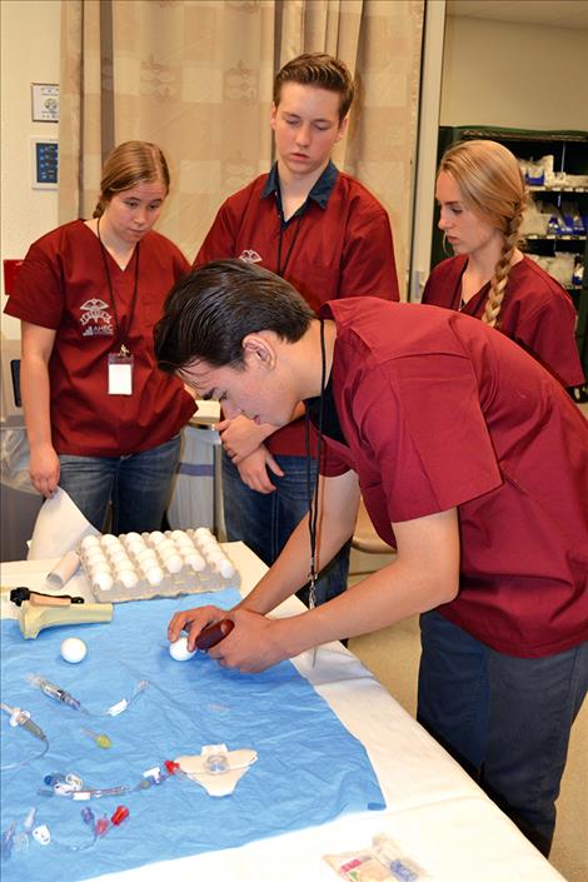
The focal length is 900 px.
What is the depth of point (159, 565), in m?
1.605
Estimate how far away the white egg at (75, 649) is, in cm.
132.9
